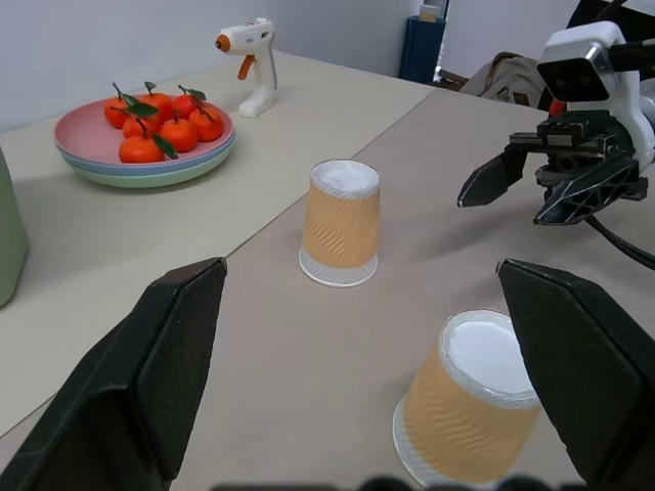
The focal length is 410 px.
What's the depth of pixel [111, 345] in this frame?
0.064 meters.
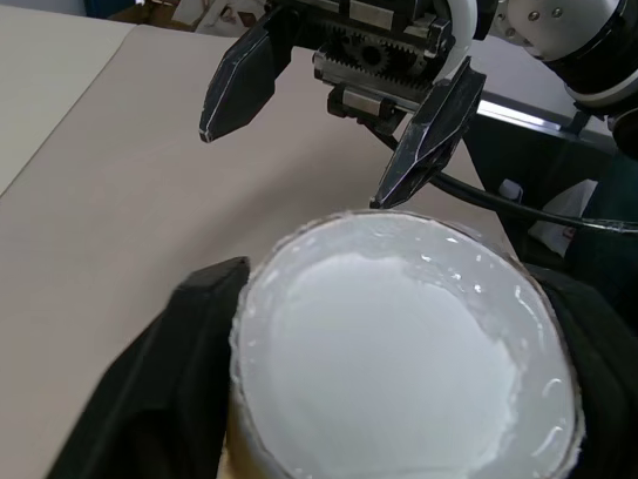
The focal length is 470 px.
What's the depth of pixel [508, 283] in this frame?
0.073 meters.
